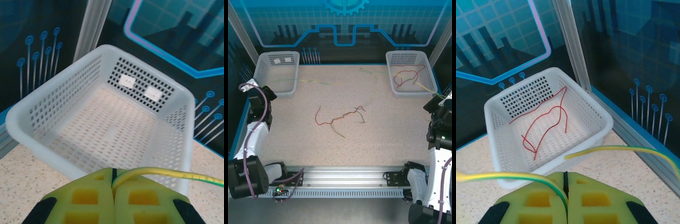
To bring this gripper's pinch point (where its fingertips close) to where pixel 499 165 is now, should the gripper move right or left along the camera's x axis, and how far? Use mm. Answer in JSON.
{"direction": "left", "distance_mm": 142}

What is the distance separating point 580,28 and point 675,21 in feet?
1.019

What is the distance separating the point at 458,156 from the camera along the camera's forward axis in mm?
582

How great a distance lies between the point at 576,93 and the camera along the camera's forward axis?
500 mm

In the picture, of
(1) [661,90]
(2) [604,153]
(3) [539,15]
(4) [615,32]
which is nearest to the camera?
(1) [661,90]

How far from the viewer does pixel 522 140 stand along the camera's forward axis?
54.4 centimetres

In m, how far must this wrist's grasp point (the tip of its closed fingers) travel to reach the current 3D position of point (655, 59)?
0.296

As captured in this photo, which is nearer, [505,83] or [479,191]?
[479,191]

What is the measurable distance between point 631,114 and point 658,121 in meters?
0.105

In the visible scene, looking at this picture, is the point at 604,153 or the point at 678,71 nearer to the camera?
the point at 678,71

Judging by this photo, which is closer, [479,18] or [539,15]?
[479,18]

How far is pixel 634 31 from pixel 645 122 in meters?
0.221

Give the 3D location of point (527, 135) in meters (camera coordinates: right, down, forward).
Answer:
(-0.124, 0.070, 0.553)

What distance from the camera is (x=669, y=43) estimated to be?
27.3cm

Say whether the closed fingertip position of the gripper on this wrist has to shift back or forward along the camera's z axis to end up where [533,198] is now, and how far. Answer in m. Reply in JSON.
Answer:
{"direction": "back", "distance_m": 0.021}

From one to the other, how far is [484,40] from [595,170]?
44.7 cm

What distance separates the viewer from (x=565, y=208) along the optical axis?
0.199 feet

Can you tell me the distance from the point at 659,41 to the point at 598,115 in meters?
0.190

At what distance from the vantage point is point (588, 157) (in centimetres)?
44.4

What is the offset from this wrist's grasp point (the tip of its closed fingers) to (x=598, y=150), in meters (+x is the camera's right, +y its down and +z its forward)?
(0.073, 0.058, 0.352)

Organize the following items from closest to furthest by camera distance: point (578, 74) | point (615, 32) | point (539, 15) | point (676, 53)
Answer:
point (676, 53), point (615, 32), point (539, 15), point (578, 74)

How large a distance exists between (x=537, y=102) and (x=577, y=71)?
0.178 meters

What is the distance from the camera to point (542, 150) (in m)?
0.496

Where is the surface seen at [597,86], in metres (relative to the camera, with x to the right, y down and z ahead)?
(0.099, -0.087, 0.627)

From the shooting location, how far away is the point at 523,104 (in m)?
0.614

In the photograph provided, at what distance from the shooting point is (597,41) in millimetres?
470

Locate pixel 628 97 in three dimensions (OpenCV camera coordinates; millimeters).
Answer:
(154, -37, 468)
